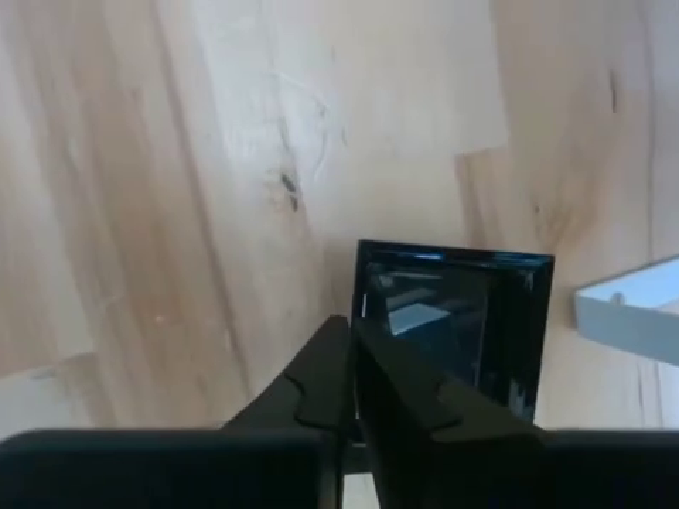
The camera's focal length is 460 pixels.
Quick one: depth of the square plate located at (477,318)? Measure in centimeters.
It's about 12.9 centimeters away.

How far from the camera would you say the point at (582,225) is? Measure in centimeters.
Depth: 16.1 centimeters.

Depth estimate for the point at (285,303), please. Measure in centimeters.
Its depth is about 12.8 centimeters.

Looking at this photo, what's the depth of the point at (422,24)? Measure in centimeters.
13.5 centimeters from the camera.

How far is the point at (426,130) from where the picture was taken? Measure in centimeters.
The depth is 13.8 centimeters.

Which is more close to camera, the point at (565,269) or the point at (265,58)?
The point at (265,58), it seems.

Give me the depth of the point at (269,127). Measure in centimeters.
The camera is 12.2 centimeters from the point at (269,127).

